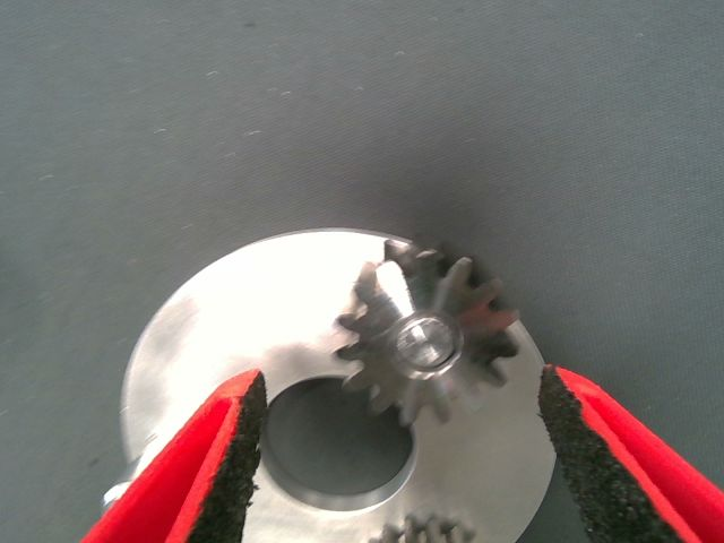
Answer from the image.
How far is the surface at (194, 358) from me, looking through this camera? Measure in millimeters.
131
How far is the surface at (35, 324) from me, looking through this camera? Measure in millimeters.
138
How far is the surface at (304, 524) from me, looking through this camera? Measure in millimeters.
146
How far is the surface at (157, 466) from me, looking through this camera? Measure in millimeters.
67
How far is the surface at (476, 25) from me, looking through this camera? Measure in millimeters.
112
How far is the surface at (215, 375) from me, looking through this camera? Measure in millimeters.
132
